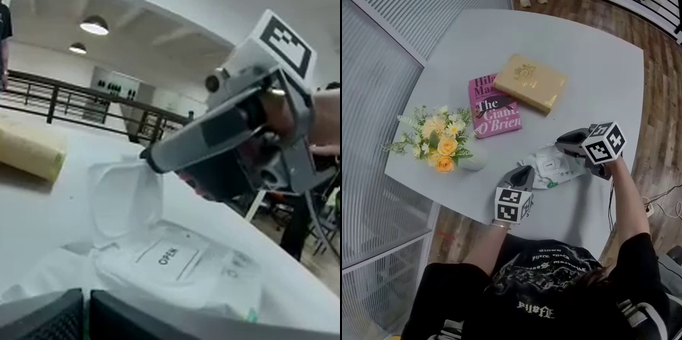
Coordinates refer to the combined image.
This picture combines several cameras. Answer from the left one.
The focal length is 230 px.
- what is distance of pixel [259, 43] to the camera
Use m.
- 0.184 metres
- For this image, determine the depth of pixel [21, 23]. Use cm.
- 287.5 centimetres
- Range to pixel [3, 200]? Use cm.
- 19.3 centimetres
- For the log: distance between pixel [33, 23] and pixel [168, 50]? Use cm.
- 236.5 centimetres
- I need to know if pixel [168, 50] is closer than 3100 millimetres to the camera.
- No
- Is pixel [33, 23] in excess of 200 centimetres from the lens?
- Yes
